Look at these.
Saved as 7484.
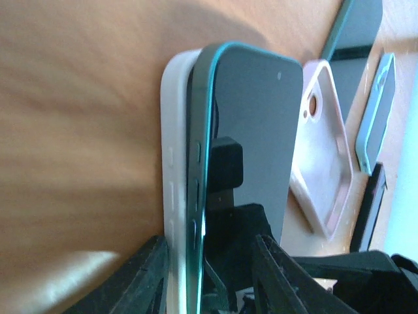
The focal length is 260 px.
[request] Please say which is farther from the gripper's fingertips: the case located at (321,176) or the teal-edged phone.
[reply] the case
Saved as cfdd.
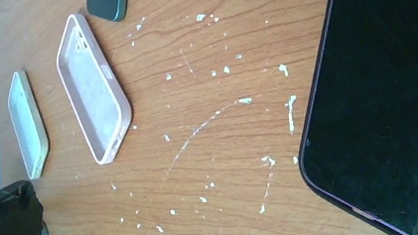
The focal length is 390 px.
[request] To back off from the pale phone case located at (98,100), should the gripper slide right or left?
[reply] right
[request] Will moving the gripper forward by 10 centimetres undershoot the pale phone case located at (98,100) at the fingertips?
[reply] yes
